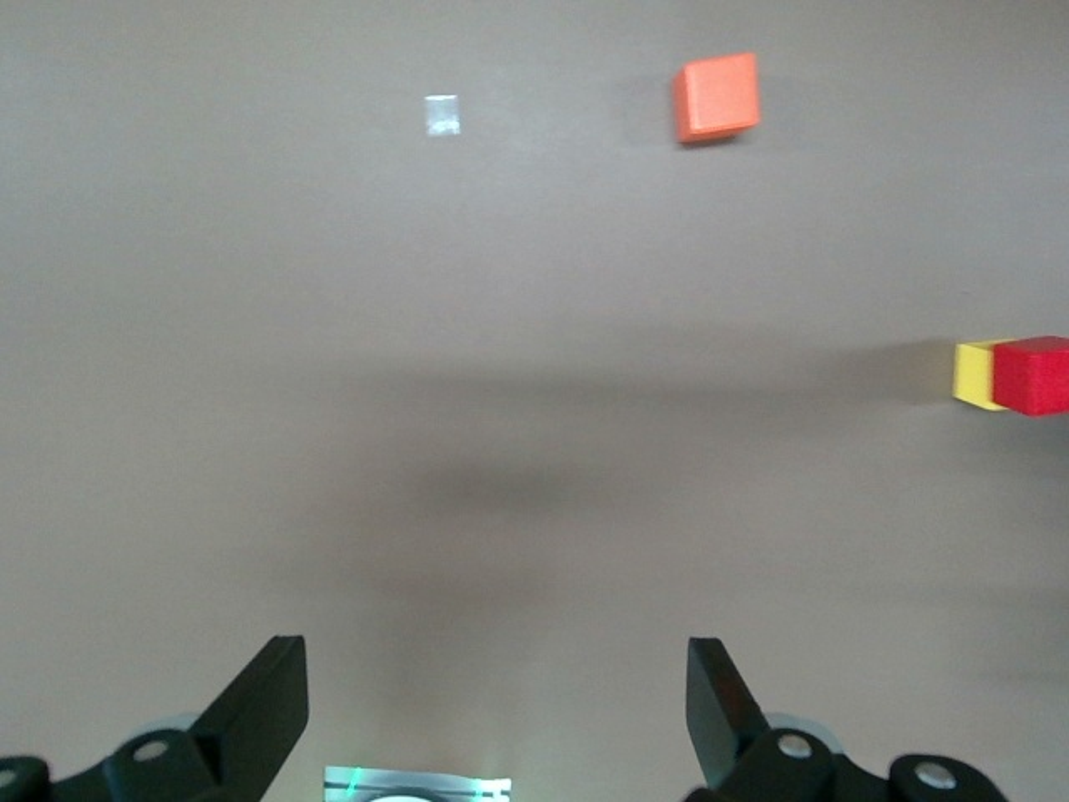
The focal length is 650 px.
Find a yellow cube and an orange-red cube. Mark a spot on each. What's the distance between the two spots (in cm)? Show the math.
Yellow cube: pixel (974, 360), depth ≈ 54.5 cm
Orange-red cube: pixel (714, 91), depth ≈ 46.5 cm
Gap across the image ≈ 30.8 cm
Depth gap = 54.5 - 46.5 = 8.0 cm
Total distance = √(gap across the image² + depth gap²) = √(30.8² + 8.0²) = 31.8 cm
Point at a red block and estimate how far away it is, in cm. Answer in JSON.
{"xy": [1029, 383], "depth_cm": 48.3}
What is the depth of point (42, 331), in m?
0.56
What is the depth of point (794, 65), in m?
0.50
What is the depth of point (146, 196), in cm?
52.6
